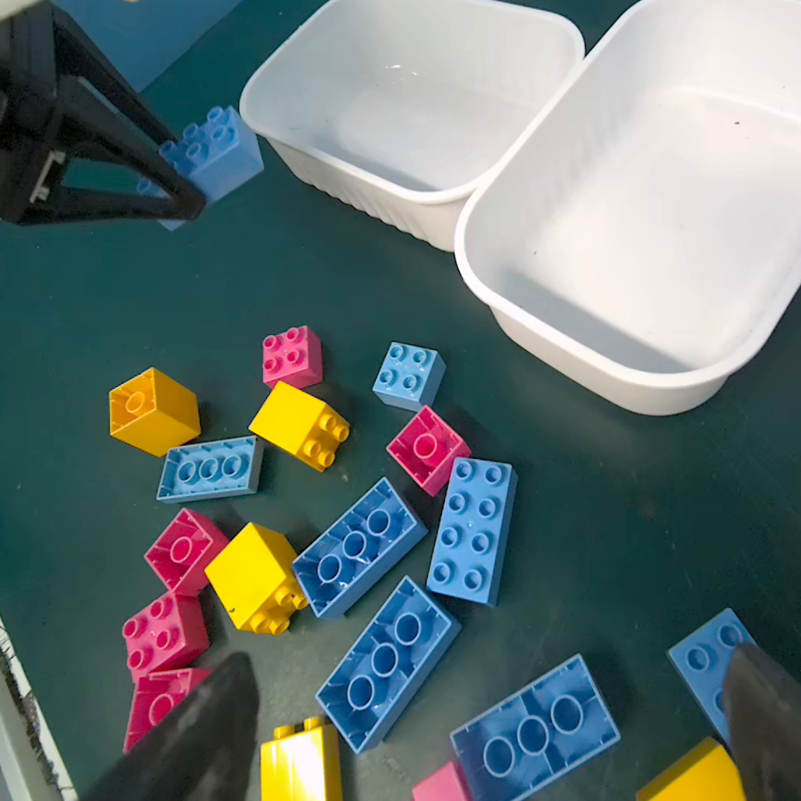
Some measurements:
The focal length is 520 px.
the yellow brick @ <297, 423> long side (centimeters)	4.9
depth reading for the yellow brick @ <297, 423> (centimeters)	29.9
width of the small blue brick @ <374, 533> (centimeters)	3.8
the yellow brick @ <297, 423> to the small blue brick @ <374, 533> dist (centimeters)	7.9
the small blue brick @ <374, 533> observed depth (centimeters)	26.6
